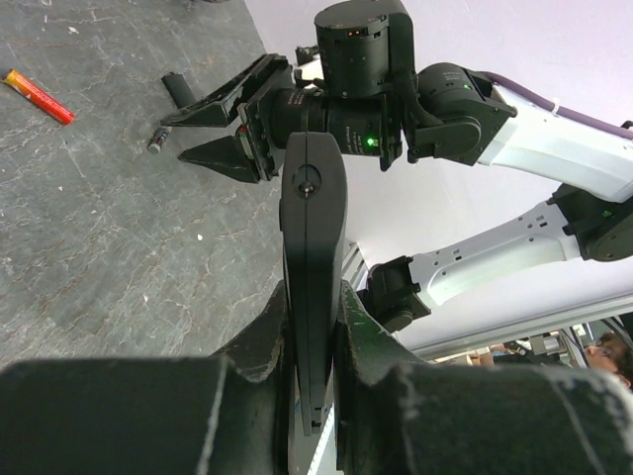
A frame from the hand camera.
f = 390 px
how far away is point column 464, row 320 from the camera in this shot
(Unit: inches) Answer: 33.5 in
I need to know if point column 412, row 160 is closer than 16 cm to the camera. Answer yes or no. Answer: No
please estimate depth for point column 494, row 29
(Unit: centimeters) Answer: 70.7 cm
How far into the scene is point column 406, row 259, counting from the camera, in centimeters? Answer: 54.0 cm
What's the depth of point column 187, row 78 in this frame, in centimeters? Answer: 46.5 cm
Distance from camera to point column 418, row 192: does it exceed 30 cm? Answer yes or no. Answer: Yes
